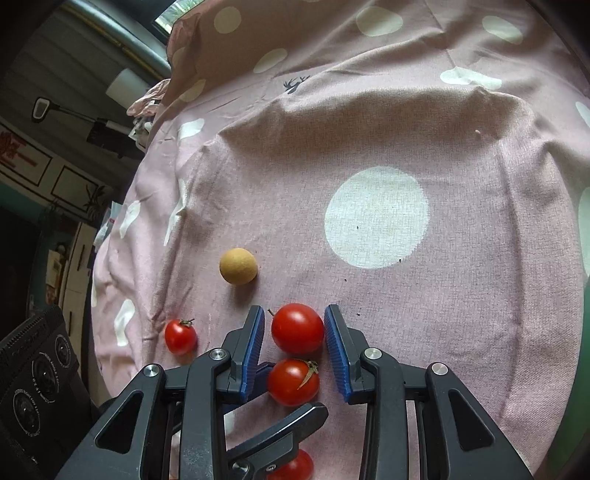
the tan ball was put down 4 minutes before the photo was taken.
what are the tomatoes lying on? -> they're on a pinkish cloth with pale polka dots.
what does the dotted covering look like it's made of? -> woven fabric
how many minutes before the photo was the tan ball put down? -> it was put down 4 minutes before the photo.
How distant is the tomato @ 297,328 from the spot at pixel 230,67? -> 49 cm
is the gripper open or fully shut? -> the gripper is open, with a gap between its jaws.
